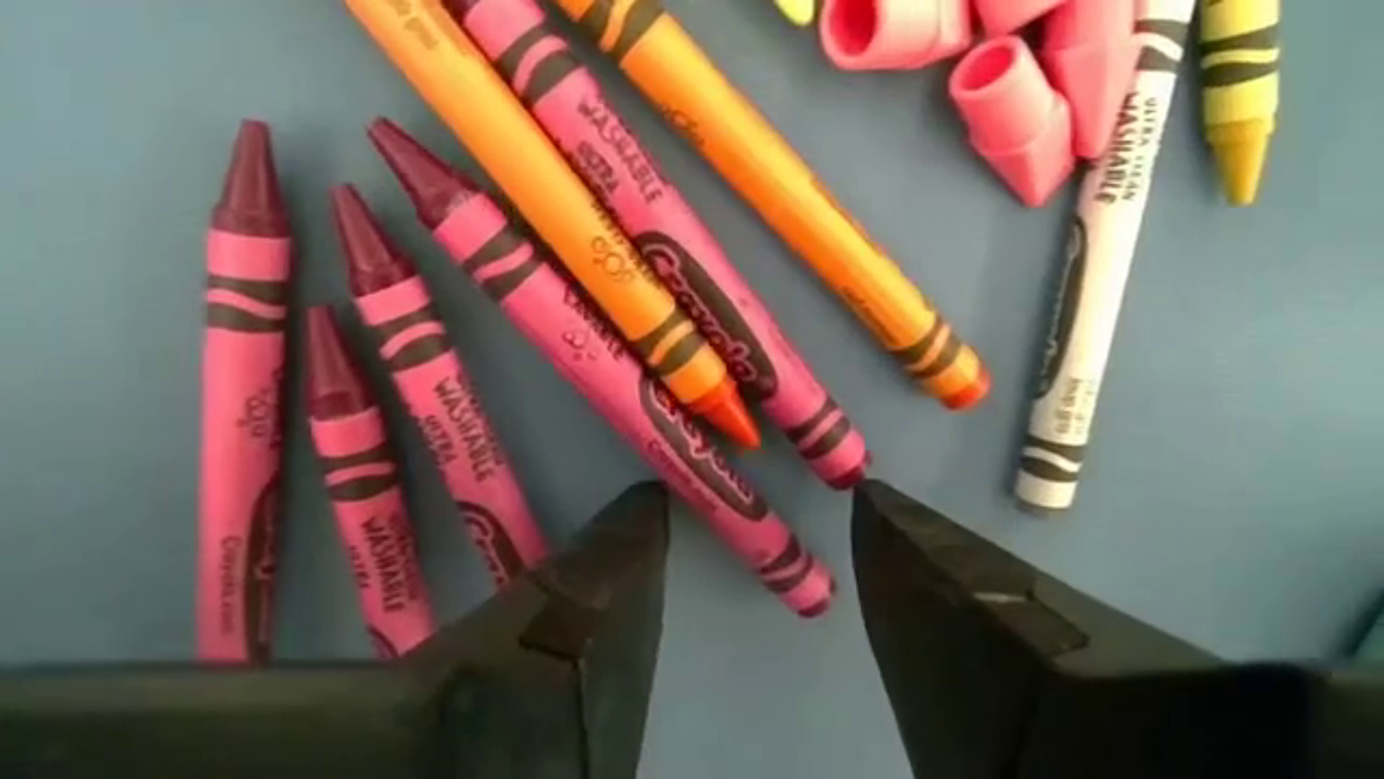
Question: how long the pink crayon at (554, 317) is?
A. 0.049 meters
B. 0.091 meters
Answer: B

